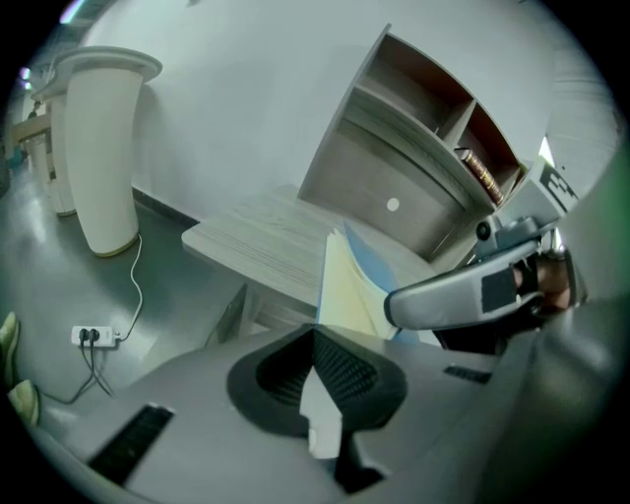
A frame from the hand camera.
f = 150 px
<question>Please report the distance between the lens and the point at 308,118. Give it in m. Roughly is fine.</question>
<answer>0.39 metres</answer>
<question>camera to the point at 187,340 distance pls
Give it in m. Roughly is fine.</question>
<answer>0.36 metres</answer>
<question>Depth of the point at 335,152 minus depth of the point at 416,295, in m? Roughly is fine.</question>
<answer>0.36 metres</answer>
<question>Estimate how far from the lens the point at 194,169 is. Give it in m. Roughly is fine.</question>
<answer>0.48 metres</answer>
<question>Where along the depth axis is the point at 240,179, counting from the camera, in m? Roughly is fine.</question>
<answer>0.51 metres</answer>
<question>So how far away from us is the point at 187,173 in this picture, in m? Roughly is fine.</question>
<answer>0.48 metres</answer>
